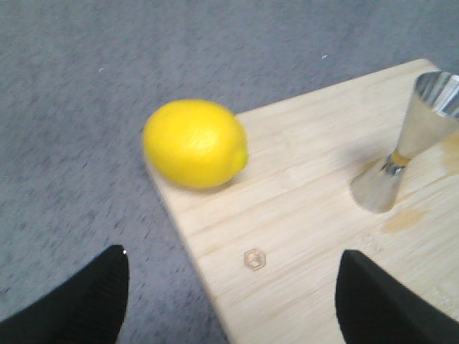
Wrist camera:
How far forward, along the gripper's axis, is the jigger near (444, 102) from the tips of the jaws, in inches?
6.3 in
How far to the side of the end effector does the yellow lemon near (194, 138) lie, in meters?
0.027 m left
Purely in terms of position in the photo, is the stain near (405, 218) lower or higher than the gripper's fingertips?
higher
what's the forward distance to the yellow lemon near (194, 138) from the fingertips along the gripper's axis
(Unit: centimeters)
16.1 cm
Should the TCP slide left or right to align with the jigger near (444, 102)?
right
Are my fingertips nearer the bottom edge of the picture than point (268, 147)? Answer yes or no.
yes
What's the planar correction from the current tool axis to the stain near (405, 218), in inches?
5.9 in right and 3.3 in down
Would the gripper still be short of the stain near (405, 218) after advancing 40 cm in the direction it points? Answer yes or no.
no
